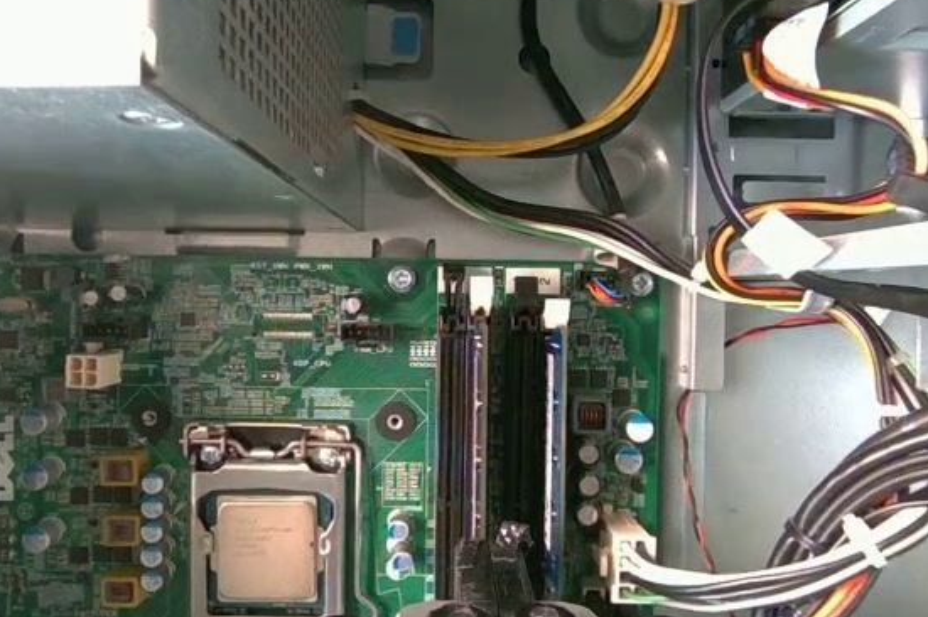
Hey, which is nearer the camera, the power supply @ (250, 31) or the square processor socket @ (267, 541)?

the power supply

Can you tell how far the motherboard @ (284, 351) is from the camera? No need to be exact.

around 20 centimetres

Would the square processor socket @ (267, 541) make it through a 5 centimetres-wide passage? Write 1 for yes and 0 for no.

1

